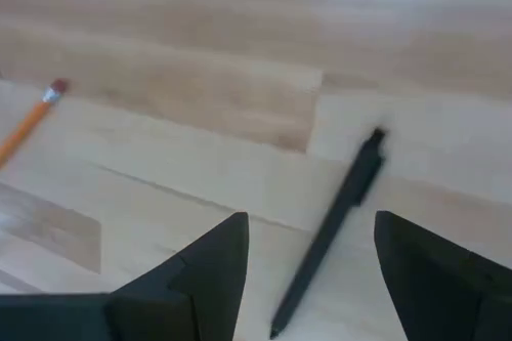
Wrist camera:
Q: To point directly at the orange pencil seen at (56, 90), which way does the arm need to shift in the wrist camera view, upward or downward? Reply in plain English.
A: To line up on the orange pencil seen at (56, 90), the camera view shows the gripper should go up.
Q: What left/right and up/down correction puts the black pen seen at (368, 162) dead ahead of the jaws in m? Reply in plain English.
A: Along its own axes, the gripper should go toward the black pen seen at (368, 162) by 0.032 m right and 0.000 m up.
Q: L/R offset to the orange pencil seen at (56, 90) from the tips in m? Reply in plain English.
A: Centering the tool tip on the orange pencil seen at (56, 90) calls for a sideways translation of 0.168 m left.
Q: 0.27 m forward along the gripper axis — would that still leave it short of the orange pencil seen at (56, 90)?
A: no
